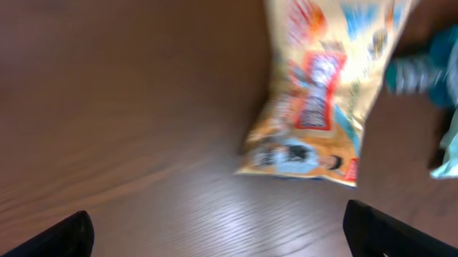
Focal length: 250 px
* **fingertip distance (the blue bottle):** 11.2 in
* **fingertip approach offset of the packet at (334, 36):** 6.8 in
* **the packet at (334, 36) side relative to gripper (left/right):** right
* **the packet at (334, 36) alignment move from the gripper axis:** right 4.4 in, then up 2.4 in
